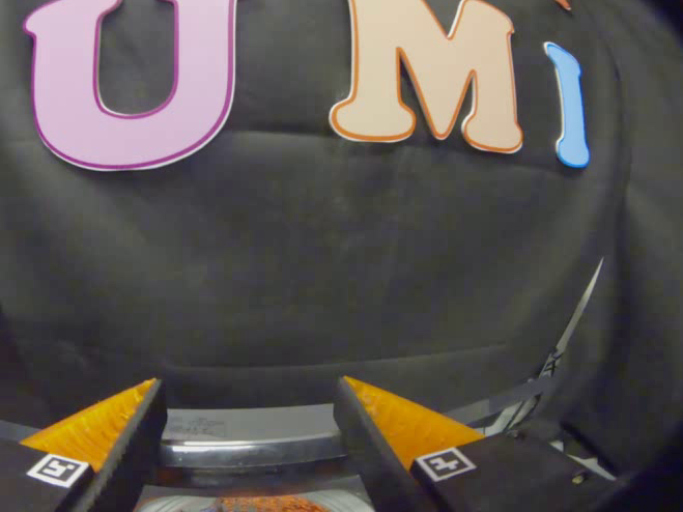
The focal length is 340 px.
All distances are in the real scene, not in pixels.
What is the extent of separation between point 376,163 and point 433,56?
183 mm

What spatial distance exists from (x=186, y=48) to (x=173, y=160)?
15.1cm

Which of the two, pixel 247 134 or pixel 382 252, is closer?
pixel 247 134

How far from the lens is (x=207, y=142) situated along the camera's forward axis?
33.0 centimetres

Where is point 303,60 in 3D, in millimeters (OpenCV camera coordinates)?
(-29, -250, 321)

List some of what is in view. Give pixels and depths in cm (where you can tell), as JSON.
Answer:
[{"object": "washing machine", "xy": [249, 451]}, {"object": "booth wall", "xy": [259, 258], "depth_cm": 40.4}]

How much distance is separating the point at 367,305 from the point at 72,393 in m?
0.515

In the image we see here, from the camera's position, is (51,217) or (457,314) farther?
(457,314)

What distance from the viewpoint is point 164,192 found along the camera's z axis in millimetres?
337

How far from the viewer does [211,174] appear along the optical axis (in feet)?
1.136

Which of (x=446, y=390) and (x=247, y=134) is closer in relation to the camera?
(x=247, y=134)

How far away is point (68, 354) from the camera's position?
0.365m

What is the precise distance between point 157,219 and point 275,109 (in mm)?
199

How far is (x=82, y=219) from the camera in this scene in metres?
0.314

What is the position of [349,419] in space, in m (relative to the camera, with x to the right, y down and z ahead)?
(0.007, 0.075, 0.123)

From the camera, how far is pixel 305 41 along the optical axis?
31.2 cm

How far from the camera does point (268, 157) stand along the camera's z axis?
0.357 m

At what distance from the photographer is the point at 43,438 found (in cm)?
5.9
